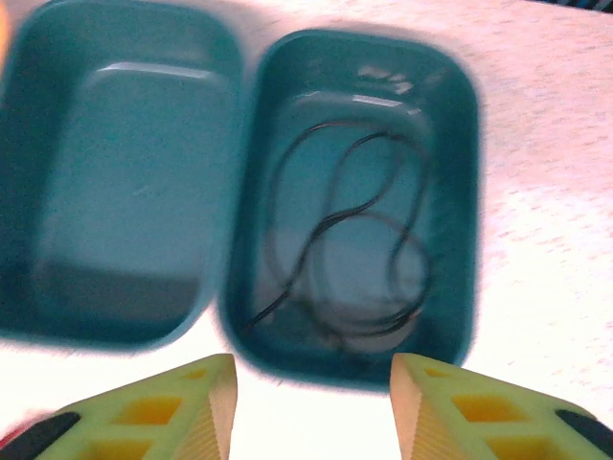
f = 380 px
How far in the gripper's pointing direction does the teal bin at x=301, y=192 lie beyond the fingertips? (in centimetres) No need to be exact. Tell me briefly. 22cm ahead.
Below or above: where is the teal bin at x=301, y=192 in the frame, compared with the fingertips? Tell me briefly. In the frame, the teal bin at x=301, y=192 is above the fingertips.
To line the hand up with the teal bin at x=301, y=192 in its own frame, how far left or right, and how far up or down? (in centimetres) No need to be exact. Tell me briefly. It's 1cm to the left and 3cm down.
